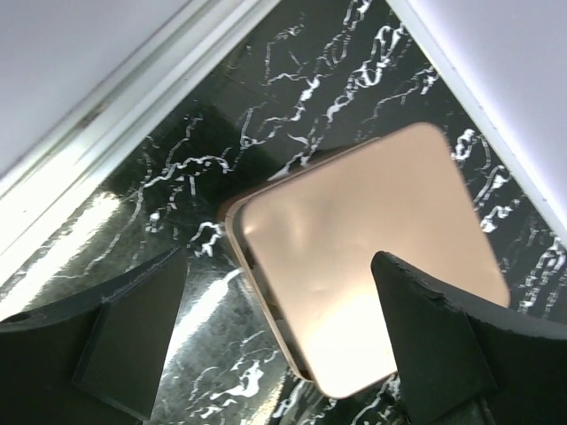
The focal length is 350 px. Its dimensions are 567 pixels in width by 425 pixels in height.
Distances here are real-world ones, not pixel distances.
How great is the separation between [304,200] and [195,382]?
21.9cm

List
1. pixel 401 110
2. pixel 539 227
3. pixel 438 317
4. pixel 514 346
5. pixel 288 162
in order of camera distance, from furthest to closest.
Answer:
pixel 539 227
pixel 401 110
pixel 288 162
pixel 438 317
pixel 514 346

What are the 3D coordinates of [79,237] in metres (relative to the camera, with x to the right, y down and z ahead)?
(-0.178, 0.019, 0.297)

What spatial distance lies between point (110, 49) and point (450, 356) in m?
0.301

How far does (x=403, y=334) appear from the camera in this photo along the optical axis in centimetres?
11.5

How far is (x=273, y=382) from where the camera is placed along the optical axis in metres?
0.366

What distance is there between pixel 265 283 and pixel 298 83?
212 mm

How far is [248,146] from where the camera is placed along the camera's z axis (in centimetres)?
34.2

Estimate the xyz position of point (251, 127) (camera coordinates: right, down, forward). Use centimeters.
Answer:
(-3.3, -8.7, 34.2)

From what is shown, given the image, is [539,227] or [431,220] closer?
[431,220]

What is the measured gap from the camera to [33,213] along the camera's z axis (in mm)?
286

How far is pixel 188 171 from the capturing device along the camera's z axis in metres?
0.324

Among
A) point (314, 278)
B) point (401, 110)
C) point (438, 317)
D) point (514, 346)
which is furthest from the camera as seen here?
point (401, 110)

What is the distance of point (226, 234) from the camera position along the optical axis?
0.337m

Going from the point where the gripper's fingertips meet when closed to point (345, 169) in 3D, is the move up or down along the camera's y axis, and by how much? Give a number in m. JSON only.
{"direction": "up", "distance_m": 0.055}

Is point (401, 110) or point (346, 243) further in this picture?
point (401, 110)

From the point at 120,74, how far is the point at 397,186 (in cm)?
25.5

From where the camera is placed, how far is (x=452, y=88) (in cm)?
42.2

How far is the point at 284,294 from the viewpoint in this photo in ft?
0.838

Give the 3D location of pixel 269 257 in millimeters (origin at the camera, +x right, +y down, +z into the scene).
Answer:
(-11, 30, 253)

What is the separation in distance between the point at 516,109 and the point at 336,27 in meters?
0.246

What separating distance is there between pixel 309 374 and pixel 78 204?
0.790 feet

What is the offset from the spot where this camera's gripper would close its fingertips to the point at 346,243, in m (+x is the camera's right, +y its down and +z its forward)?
(0.049, 0.002, 0.115)

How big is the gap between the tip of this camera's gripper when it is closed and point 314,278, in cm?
11.6

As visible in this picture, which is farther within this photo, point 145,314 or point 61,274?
point 61,274

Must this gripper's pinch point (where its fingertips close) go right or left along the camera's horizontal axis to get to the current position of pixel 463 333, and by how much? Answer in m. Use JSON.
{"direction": "right", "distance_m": 0.043}

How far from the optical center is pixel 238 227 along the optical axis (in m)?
0.255
